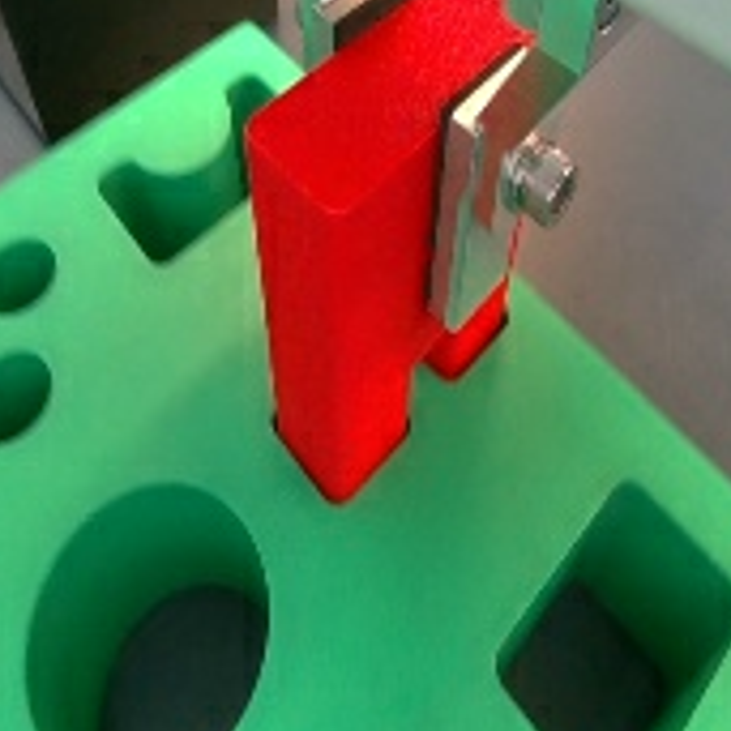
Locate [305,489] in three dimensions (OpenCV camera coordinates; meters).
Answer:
(-0.014, 0.022, 0.161)

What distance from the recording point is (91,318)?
0.600 feet

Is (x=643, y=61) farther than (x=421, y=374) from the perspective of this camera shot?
Yes

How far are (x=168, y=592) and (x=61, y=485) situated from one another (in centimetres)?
4.8

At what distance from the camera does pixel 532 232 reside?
26.5cm

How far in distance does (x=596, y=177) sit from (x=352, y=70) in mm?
185

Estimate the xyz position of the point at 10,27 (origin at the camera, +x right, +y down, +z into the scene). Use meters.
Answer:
(-0.129, -0.092, 0.241)

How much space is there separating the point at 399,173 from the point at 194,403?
0.270 ft

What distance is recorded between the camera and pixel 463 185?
116 mm

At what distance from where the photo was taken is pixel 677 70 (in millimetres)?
310

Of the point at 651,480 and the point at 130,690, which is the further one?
the point at 130,690

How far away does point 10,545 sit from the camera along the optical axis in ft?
0.505

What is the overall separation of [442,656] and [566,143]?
0.200 m

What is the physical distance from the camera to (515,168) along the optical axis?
11.5 cm

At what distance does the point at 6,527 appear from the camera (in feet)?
0.510

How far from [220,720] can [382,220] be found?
0.122 m

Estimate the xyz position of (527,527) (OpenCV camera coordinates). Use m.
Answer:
(0.038, 0.029, 0.157)

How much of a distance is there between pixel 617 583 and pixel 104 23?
0.240 metres

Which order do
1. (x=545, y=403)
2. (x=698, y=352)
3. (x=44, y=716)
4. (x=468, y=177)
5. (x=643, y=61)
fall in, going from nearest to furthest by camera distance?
(x=468, y=177) < (x=44, y=716) < (x=545, y=403) < (x=698, y=352) < (x=643, y=61)

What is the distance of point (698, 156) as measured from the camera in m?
0.285

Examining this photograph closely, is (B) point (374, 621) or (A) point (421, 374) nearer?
(B) point (374, 621)

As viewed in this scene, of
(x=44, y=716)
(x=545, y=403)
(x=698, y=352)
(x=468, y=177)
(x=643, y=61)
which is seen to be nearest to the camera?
(x=468, y=177)

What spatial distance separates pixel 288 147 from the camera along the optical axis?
113 millimetres
